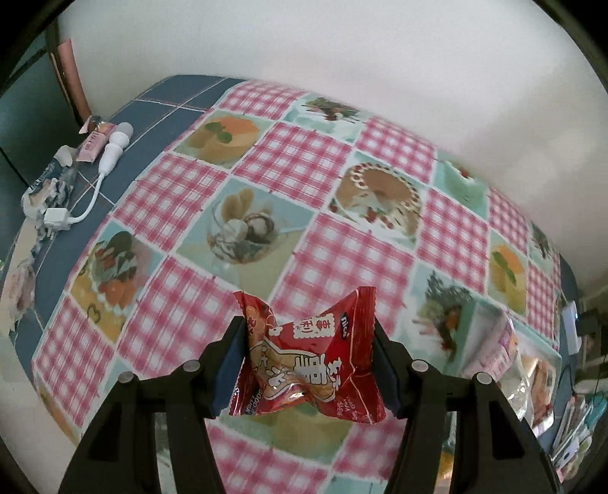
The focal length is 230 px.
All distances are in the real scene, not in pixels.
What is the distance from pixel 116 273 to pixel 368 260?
28.3 centimetres

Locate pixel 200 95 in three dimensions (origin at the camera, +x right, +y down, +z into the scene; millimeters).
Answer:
(-208, -335, 351)

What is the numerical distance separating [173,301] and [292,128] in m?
0.279

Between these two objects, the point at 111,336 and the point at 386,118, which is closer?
the point at 111,336

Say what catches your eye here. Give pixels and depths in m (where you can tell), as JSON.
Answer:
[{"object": "red snack packet", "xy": [310, 364], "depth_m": 0.089}, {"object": "white cable", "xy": [97, 190]}, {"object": "pink tube", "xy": [95, 139]}, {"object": "plain white wall", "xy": [342, 57]}]

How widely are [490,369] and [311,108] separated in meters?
0.428

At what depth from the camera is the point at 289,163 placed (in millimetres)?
283

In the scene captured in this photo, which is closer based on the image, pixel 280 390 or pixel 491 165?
pixel 280 390

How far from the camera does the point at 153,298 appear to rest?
0.199 metres

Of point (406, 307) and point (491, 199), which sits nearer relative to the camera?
point (406, 307)

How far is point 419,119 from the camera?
0.317m

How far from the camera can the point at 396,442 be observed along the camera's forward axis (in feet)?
0.545

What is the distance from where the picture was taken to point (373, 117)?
1.083ft

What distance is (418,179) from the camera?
11.47 inches

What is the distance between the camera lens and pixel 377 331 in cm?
9.2

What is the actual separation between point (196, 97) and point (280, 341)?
485mm

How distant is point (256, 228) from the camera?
0.242m

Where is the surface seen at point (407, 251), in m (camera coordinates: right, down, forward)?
(0.119, -0.010, 0.249)
